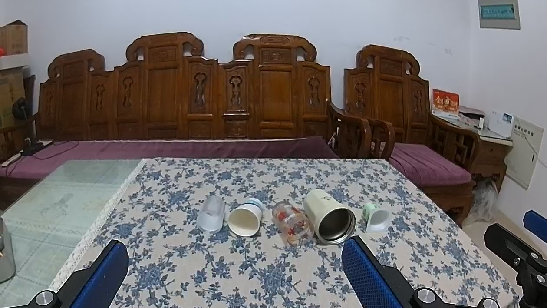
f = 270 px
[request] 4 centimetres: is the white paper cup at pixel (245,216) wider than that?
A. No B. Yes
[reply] B.
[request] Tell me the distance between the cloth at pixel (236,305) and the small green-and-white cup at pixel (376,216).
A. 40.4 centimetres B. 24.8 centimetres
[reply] A.
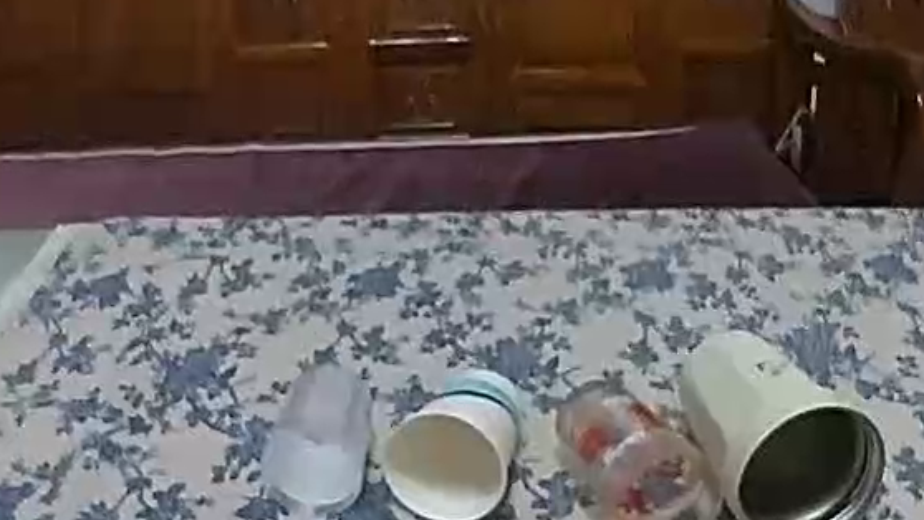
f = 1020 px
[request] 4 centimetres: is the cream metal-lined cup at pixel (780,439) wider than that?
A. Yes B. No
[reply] A.
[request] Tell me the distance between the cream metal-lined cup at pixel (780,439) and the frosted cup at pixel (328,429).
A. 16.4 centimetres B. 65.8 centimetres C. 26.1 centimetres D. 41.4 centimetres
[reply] C.
